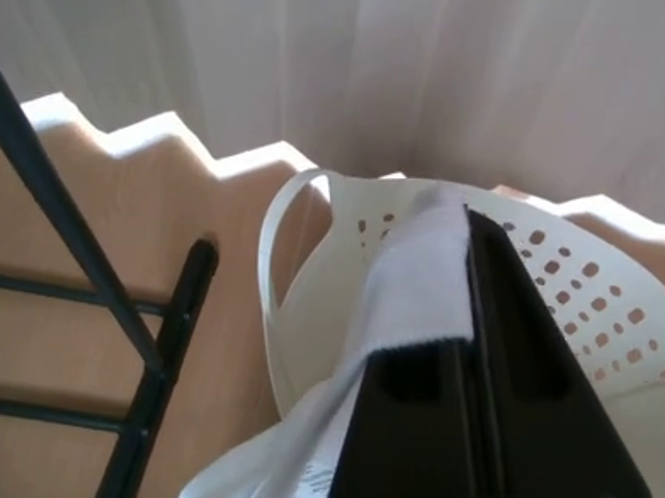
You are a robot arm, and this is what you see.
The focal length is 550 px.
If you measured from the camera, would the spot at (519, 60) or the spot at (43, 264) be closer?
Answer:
The closer one is the spot at (519, 60).
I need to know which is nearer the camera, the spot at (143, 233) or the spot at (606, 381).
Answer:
The spot at (606, 381) is closer to the camera.
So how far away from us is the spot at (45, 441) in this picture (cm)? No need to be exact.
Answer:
Its depth is about 75 cm.
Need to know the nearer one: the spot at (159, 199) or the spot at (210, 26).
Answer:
Pretty sure it's the spot at (210, 26).
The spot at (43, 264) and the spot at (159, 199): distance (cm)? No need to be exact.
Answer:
19 cm or so.
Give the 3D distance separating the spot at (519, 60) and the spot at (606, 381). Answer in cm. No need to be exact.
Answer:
Roughly 42 cm in a straight line.
